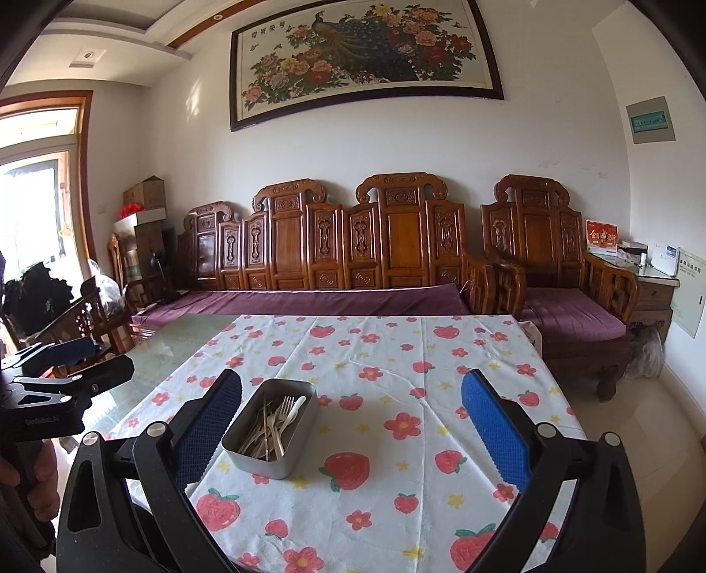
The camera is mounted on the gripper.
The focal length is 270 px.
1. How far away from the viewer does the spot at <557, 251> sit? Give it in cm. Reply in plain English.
Looking through the camera, the spot at <557, 251> is about 123.6 cm away.
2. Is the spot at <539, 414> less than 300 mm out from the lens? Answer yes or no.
No
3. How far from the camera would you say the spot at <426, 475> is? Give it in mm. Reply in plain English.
The spot at <426, 475> lies at roughly 347 mm from the camera.
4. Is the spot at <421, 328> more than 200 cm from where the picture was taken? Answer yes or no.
No
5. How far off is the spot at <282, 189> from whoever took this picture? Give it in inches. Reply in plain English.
From the viewpoint of this photo, the spot at <282, 189> is 62.4 in away.
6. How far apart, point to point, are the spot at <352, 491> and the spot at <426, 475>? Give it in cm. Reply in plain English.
Between the spot at <352, 491> and the spot at <426, 475>, the distance is 11.7 cm.
